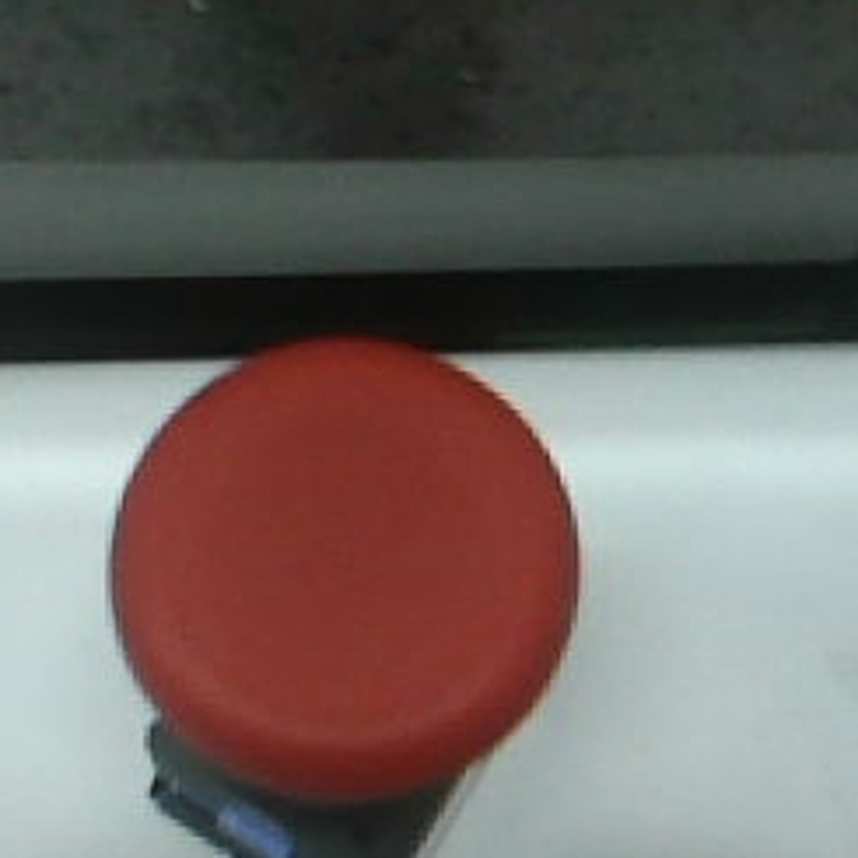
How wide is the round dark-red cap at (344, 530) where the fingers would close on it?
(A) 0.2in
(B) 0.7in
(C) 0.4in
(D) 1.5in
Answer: (D) 1.5in
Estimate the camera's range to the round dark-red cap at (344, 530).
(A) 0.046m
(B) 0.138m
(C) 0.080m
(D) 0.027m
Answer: (B) 0.138m
